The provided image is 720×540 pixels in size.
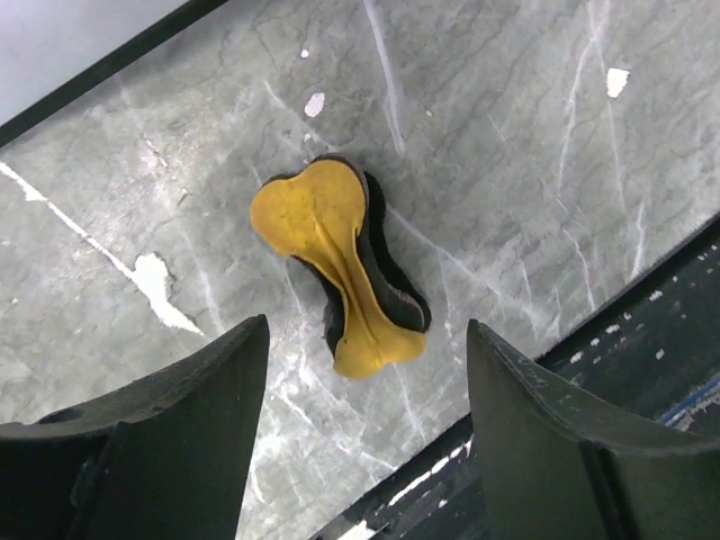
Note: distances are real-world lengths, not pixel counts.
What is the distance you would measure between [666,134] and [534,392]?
14.2 centimetres

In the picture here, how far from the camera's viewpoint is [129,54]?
14.8 cm

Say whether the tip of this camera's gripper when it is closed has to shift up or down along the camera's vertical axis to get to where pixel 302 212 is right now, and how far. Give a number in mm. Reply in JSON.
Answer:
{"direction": "up", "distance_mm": 36}

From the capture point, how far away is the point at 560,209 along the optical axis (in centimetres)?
18.0

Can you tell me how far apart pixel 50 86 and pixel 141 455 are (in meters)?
0.13

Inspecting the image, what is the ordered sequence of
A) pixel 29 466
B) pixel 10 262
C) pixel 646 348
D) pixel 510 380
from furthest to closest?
pixel 646 348 → pixel 10 262 → pixel 510 380 → pixel 29 466

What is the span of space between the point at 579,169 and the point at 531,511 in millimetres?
135

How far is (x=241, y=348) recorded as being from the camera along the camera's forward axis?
11.9cm

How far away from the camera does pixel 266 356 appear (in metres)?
0.14

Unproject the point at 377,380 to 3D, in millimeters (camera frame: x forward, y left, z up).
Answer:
(195, -7, -45)

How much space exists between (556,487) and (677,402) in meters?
0.20

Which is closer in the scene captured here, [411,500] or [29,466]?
[29,466]

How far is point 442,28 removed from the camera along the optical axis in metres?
0.15

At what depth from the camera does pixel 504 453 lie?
9.7cm

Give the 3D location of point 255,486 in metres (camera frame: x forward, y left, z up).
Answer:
(0.205, 0.043, -0.091)

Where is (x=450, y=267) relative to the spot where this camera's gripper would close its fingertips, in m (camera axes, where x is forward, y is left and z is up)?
(0.034, -0.031, 0.019)

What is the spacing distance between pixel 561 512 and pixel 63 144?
0.542ft

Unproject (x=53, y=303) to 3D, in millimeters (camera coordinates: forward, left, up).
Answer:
(170, 104, -11)

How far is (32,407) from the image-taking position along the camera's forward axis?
0.18 meters

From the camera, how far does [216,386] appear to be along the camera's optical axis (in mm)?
103

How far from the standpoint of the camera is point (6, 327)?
0.561 ft

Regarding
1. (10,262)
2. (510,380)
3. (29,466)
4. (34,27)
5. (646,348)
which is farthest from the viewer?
(646,348)

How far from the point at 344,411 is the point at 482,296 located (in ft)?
0.24

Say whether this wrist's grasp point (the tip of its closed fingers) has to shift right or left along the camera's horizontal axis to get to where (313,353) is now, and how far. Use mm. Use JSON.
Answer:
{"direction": "left", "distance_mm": 21}

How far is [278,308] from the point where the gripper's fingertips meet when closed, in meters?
0.04

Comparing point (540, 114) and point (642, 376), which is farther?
point (642, 376)

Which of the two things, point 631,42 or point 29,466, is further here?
point 631,42
